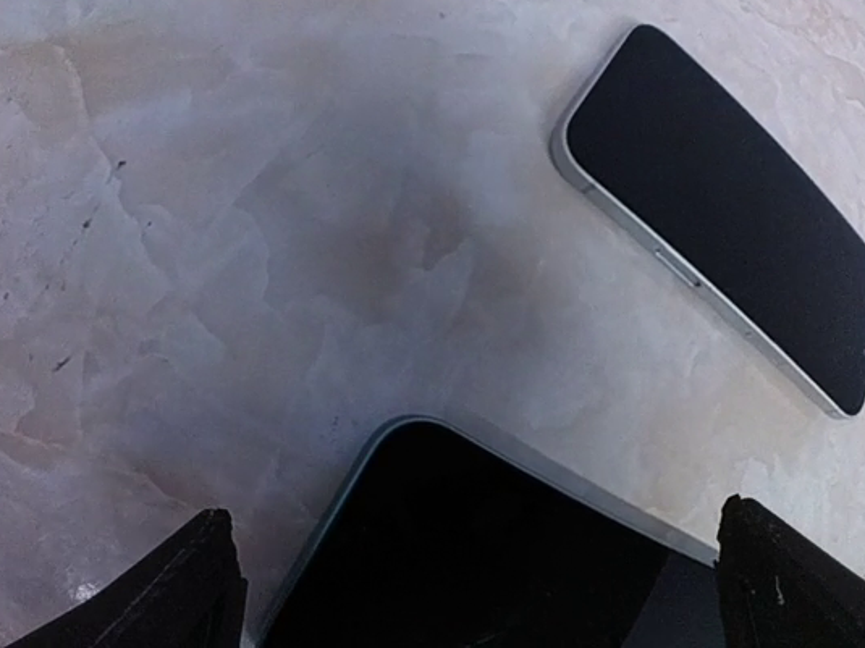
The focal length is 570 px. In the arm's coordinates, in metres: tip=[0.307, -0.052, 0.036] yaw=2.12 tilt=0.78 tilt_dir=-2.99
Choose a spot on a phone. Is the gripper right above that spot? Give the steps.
Phone: pixel (657, 143)
Where the gripper would land: (443, 523)
Gap right in the image ≈ 0.065 m
Gap up in the image ≈ 0.097 m
Image right, in the arm's axes = (cos(yaw), sin(yaw)) = (cos(2.12), sin(2.12)) = (-0.522, 0.853)
Image up, in the arm's axes = (-sin(yaw), cos(yaw)) = (-0.853, -0.522)
Move = gap right · image right + gap up · image up = 0.065 · (-0.522, 0.853) + 0.097 · (-0.853, -0.522) = (-0.117, 0.005) m
Target = tip + move = (0.307, -0.052) + (-0.117, 0.005) = (0.190, -0.047) m
Distance to move = √((-0.117)² + 0.005²) = 0.117 m
Lined up (within 0.02 m)? 0.117 ≥ 0.02, so no
